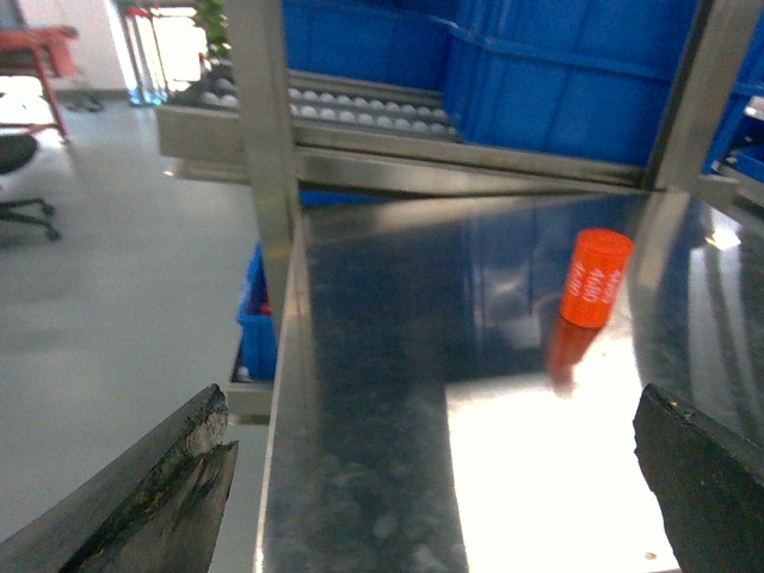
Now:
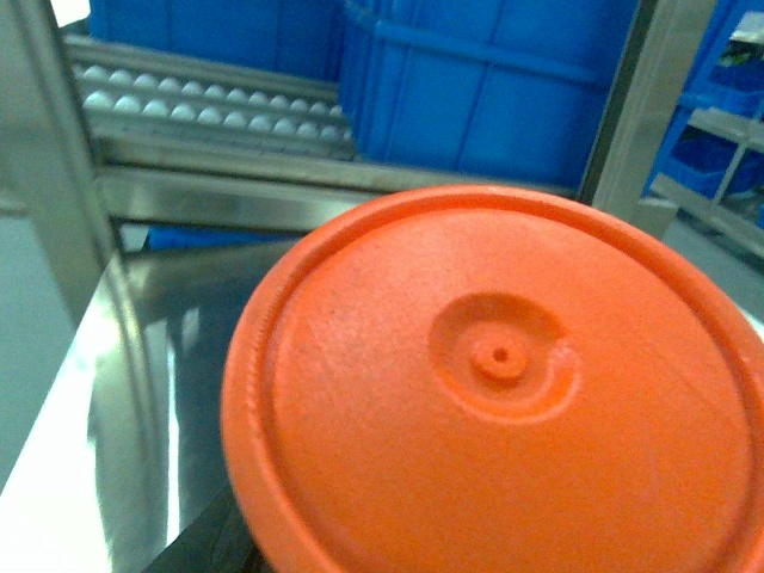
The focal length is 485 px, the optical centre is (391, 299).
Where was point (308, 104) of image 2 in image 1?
[415, 108]
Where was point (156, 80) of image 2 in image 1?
[301, 92]
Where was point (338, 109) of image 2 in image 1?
[440, 111]
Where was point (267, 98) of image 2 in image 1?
[384, 104]
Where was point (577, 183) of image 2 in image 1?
[644, 161]
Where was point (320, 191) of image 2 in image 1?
[441, 165]
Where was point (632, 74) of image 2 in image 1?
[690, 68]
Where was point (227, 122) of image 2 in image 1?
[361, 120]
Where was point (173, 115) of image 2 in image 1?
[323, 115]
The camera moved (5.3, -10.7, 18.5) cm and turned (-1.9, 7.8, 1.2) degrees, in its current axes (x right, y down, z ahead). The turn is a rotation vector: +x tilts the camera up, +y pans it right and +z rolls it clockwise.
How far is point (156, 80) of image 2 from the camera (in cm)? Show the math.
Same point in image 1: (301, 92)
Lens distortion: small
Without the rotation = (301, 92) rotated by (1.9, -7.8, -1.2) degrees = (224, 67)
Shift in x = 224 − 156 = 68 px
Pixels from centre = 224 − 391 = -167 px
Depth = (focal length × move right − pixels from centre × move ahead) / shift = (485 × 5.3 − (-167) × 18.5) / 68 = (2570.5 − (-3089.5)) / 68 = 5660 / 68 = 83.2 cm
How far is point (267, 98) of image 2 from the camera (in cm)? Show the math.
Same point in image 1: (384, 104)
Lens distortion: small
Without the rotation = (384, 104) rotated by (1.9, -7.8, -1.2) degrees = (312, 83)
Shift in x = 312 − 267 = 45 px
Pixels from centre = 312 − 391 = -79 px
Depth = (focal length × move right − pixels from centre × move ahead) / shift = (485 × 5.3 − (-79) × 18.5) / 45 = (2570.5 − (-1461.5)) / 45 = 4032 / 45 = 89.6 cm
